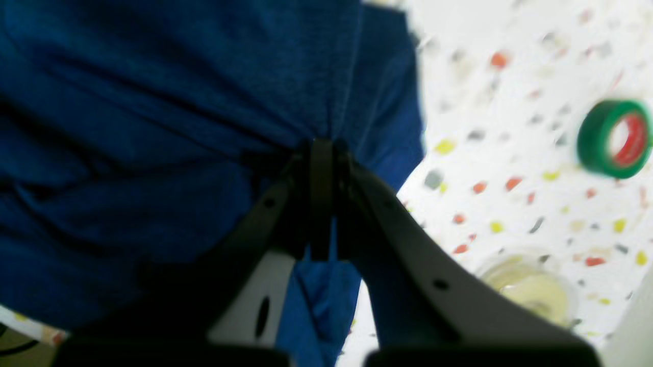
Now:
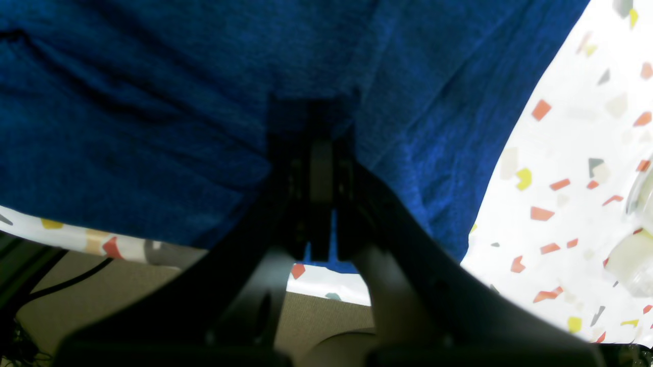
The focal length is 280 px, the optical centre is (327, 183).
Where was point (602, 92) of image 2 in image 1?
hidden
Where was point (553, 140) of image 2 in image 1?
hidden
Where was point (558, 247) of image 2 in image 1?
hidden
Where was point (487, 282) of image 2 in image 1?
hidden
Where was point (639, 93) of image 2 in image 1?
[445, 235]
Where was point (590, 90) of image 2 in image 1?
hidden
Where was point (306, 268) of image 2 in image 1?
hidden
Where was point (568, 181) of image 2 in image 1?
hidden
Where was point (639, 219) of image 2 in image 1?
hidden
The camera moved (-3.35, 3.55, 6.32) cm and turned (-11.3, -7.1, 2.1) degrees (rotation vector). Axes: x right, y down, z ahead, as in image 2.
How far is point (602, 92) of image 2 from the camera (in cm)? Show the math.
In image 1: hidden, so can't triangulate
Estimated depth ≈ 12.2 cm
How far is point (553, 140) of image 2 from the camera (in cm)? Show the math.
In image 1: hidden, so can't triangulate
Estimated depth ≈ 13.2 cm
